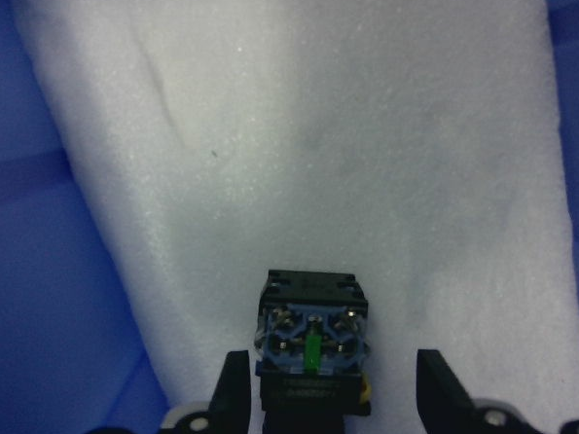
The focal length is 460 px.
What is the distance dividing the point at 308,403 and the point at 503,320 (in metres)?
0.082

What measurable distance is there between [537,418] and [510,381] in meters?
0.023

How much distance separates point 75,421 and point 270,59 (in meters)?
0.136

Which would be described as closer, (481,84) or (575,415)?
(481,84)

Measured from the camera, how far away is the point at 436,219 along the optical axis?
0.554 feet

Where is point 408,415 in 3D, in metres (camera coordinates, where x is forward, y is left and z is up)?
(0.188, -0.049, -0.082)

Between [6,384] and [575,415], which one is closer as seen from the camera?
[6,384]

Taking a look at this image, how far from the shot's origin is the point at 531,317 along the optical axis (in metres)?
0.174

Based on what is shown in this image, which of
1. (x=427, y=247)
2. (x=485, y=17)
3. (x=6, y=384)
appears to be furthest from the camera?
(x=427, y=247)

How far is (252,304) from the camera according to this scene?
0.593ft

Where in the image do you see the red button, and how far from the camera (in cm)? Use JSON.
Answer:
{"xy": [311, 343], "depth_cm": 15.3}

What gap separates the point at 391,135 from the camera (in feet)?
0.543

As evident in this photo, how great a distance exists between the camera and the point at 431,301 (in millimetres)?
176

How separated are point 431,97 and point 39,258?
144 millimetres

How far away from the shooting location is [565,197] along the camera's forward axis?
0.547 feet

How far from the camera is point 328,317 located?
154mm

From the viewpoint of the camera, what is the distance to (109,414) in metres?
0.159

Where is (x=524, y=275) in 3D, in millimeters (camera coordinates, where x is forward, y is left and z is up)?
(172, -91, -23)
